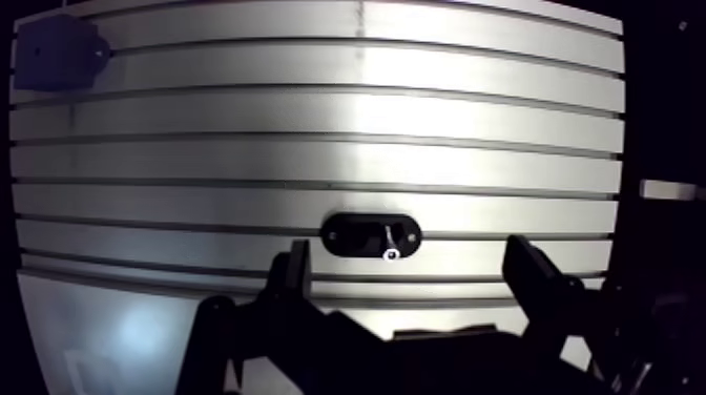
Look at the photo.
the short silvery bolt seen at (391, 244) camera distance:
37.9 cm.
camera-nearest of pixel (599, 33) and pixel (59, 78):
Pixel (59, 78).
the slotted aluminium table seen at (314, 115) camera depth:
40.2 cm.
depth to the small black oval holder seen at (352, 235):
41.0 cm.
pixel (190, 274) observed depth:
43.6 cm.
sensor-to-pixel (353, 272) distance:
42.9 cm.
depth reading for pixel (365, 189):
41.7 cm.
